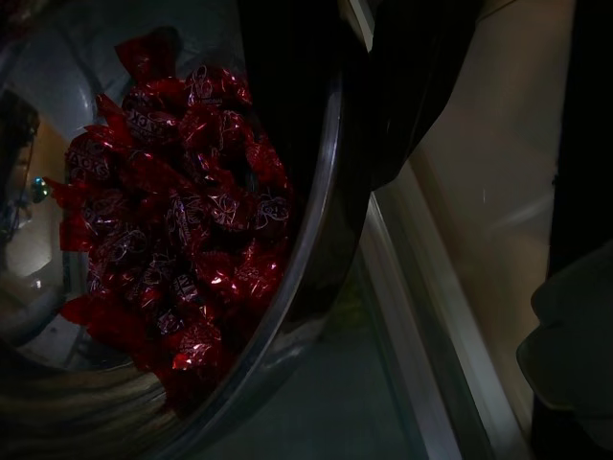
Would you say the point at (x=13, y=154) or the point at (x=128, y=378) is farther from the camera? The point at (x=13, y=154) is deeper.
Is the distance from the camera to the point at (x=66, y=297) smaller than the distance from the camera to the point at (x=125, y=302)? Return a boolean. False
Now determine: the point at (x=87, y=60) or the point at (x=171, y=257), which is farther from the camera? The point at (x=87, y=60), by depth.
Tell me the distance from the camera to the point at (x=68, y=365). The camera is 15.7 centimetres from the point at (x=68, y=365).
What's the 3D distance the point at (x=66, y=297) to the point at (x=13, y=154)? Roughly 7.3 centimetres in a straight line.
